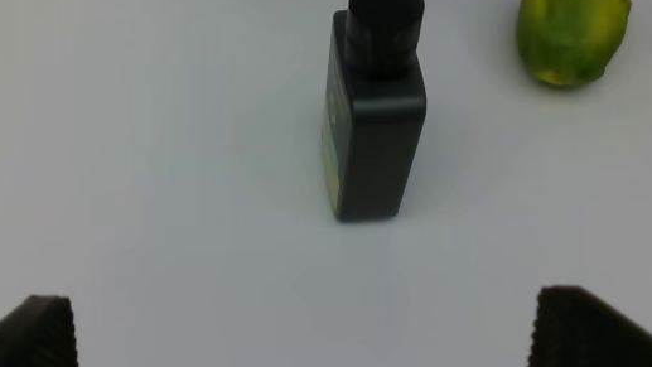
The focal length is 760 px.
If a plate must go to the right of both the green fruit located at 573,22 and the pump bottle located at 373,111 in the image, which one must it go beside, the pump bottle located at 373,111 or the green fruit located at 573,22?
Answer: the green fruit
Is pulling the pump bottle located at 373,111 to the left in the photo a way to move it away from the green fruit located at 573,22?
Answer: yes
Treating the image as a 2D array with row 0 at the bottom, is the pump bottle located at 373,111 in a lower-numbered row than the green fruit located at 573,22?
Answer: yes
